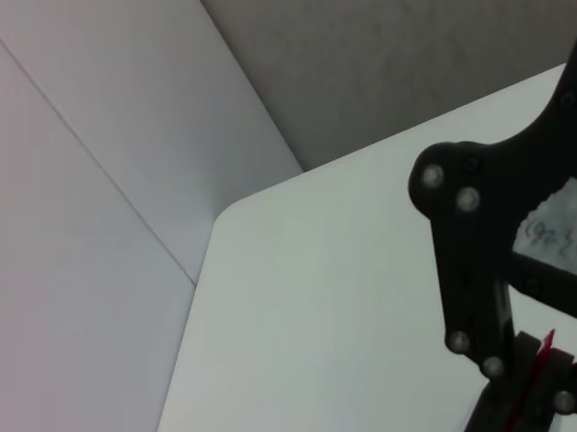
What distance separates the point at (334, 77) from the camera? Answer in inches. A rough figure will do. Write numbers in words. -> thirty-three inches
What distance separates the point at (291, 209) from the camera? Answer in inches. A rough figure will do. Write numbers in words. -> twenty-seven inches
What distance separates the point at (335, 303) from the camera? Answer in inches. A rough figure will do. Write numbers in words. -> twenty-two inches
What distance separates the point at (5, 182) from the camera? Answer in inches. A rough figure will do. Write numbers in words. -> nineteen inches
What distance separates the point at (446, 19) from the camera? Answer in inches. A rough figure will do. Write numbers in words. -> thirty-one inches
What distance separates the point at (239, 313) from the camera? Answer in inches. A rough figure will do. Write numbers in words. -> twenty-four inches
